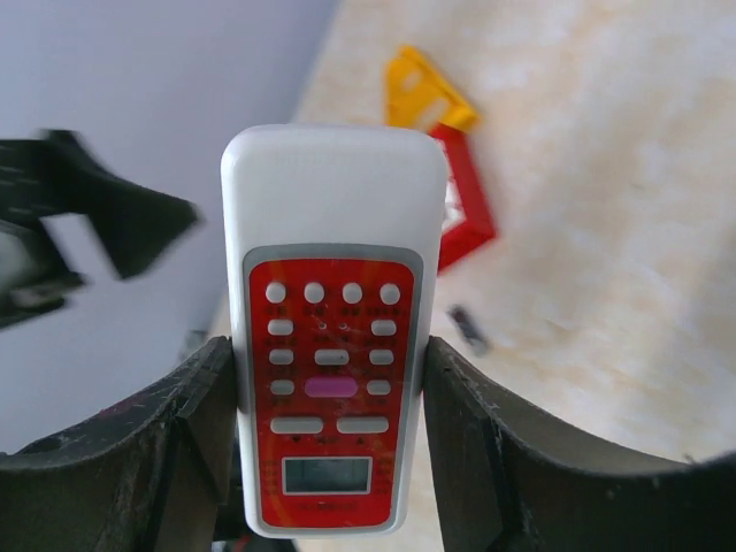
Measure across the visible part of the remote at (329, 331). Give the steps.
Real size: about 5.0 cm
Endpoints: (232, 331), (428, 331)
Size in the image = 428 - 232 = 196 px
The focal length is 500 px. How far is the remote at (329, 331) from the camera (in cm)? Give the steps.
Depth = focal length * real size / size in the image = 500 * 5.0 / 196 = 12.8 cm
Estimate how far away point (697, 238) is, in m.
0.252
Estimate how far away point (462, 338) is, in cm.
35.5
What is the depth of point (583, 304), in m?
0.292
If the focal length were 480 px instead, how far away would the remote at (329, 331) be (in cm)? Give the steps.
Depth = focal length * real size / size in the image = 480 * 5.0 / 196 = 12.2 cm
